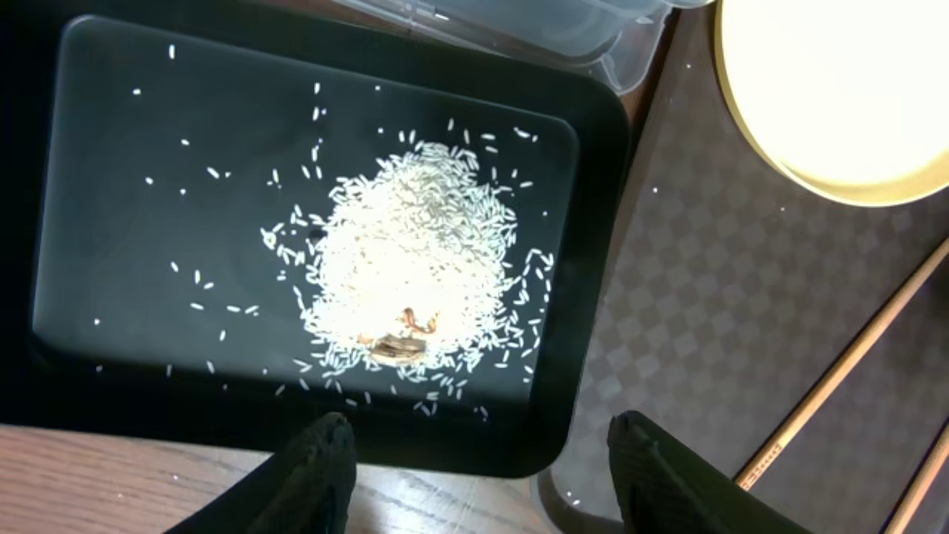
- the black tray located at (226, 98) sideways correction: left by 11.8 cm
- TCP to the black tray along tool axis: 16.4 cm
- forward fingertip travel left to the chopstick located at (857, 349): 16.3 cm
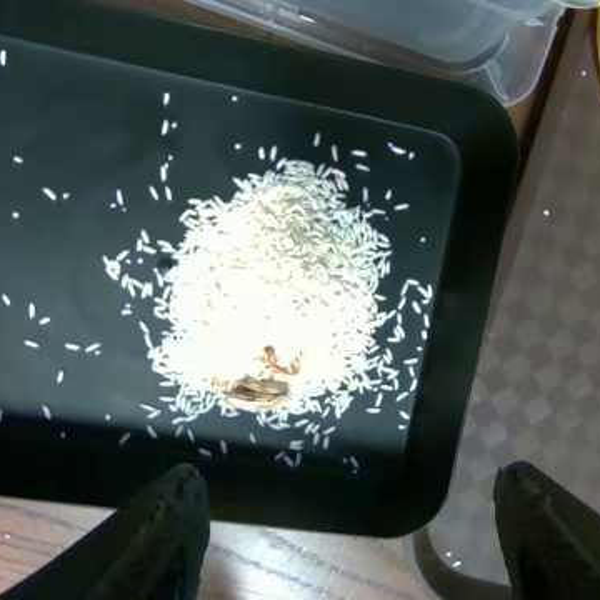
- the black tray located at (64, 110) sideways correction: left by 11.8 cm
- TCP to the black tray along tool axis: 16.4 cm
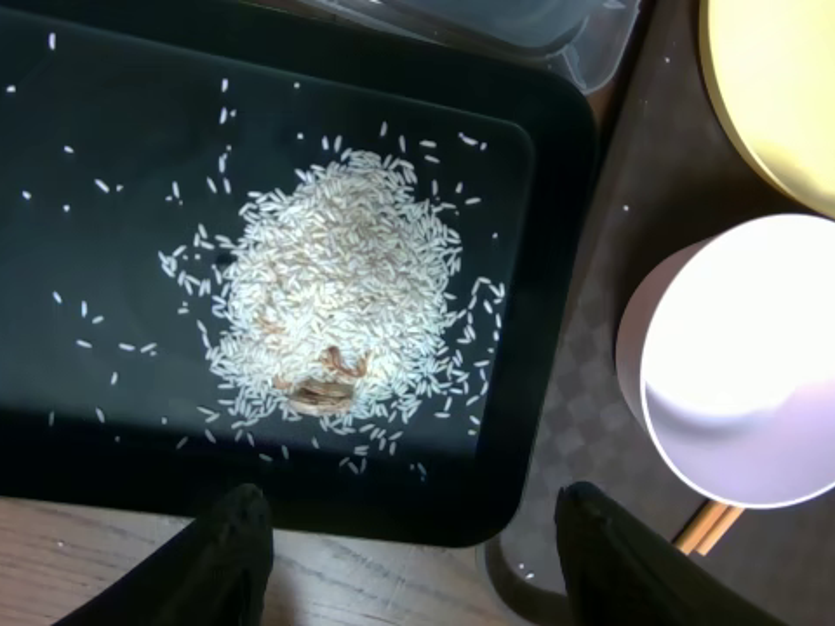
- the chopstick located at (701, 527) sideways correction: right by 14.4 cm
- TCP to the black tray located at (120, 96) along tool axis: 16.5 cm
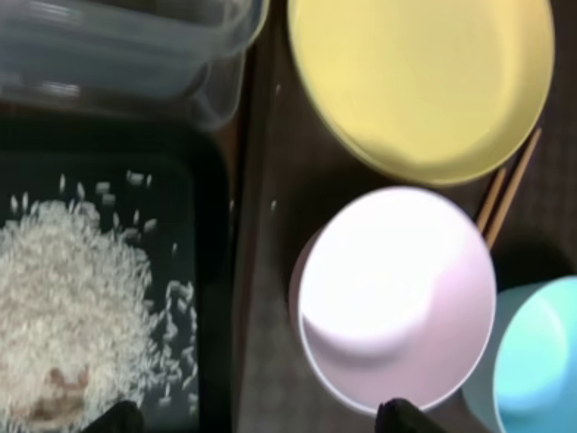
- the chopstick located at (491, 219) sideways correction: right by 15.7 cm
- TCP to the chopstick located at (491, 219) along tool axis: 22.8 cm
